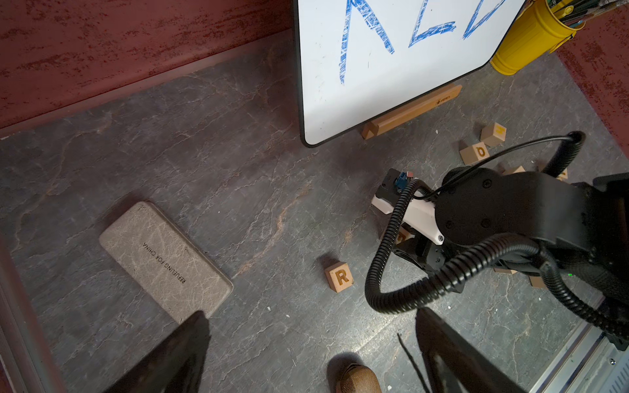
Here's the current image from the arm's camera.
Query: From the wrist camera view, how far is the whiteboard at pixel (x=381, y=51) from the fingertips?
a) 0.285 m
b) 0.195 m
Result: a
Query: What is the depth gap between the gripper fingertips and the wooden stand at pixel (x=418, y=107), along the approach direction only?
a) 0.326 m
b) 0.594 m
Result: a
Query: How far left or right of the fingertips is the wooden stand at pixel (x=418, y=107)?
a) 0.176 m right
b) 0.176 m left
Result: a
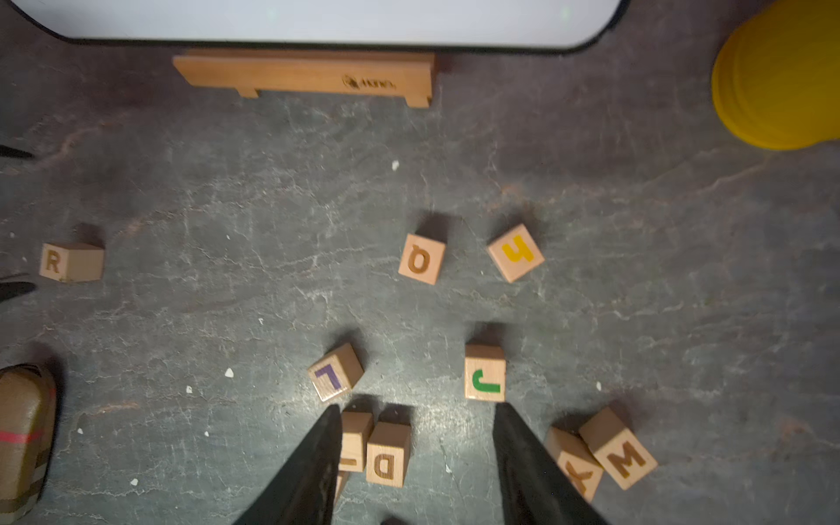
Query: From the wrist camera view, how far is the wooden stand at pixel (x=383, y=73) from the fingertips?
a) 0.099 m
b) 0.191 m
Result: b
Query: What is the depth gap between the gripper fingertips and the light-wood letter block at pixel (x=619, y=453), along the approach direction only?
a) 0.129 m
b) 0.065 m
Result: b
Query: How far left or right of the fingertips is the whiteboard at pixel (x=549, y=24)?
a) 0.076 m left
b) 0.076 m right
Result: b
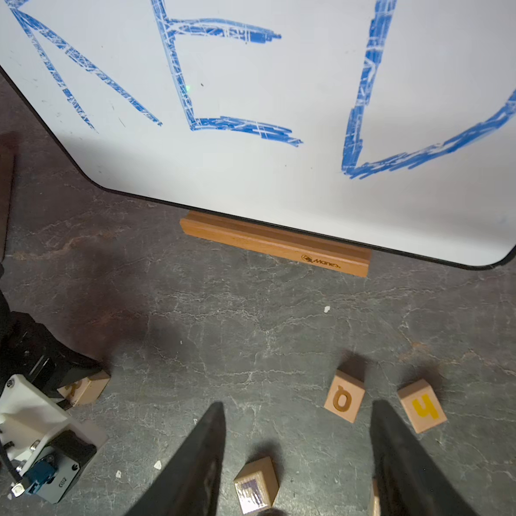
Query: From the wrist camera view, how far is the light-wood letter block at pixel (x=417, y=395) from the fingertips?
a) 0.374 m
b) 0.114 m
c) 0.676 m
d) 0.207 m
Result: d
Query: What is the depth gap between the gripper fingertips and the whiteboard at pixel (x=403, y=125), along the approach direction only?
a) 0.125 m
b) 0.188 m
Result: a
Query: How far left or right of the fingertips is the wooden stand at pixel (x=336, y=256)?
a) 0.035 m left
b) 0.035 m right
Result: b
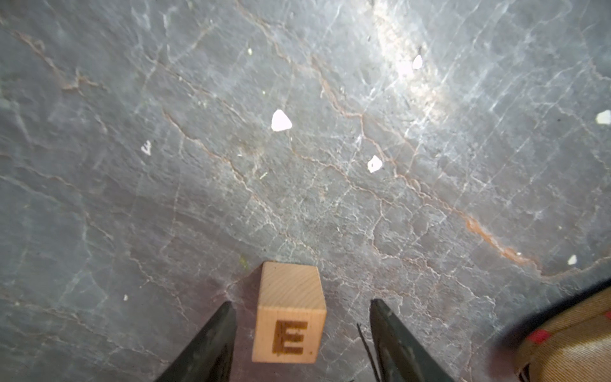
Query: From the wrist camera view, how far is the light-wood letter block at pixel (x=291, y=308) from the fingertips in m?
Result: 0.006 m
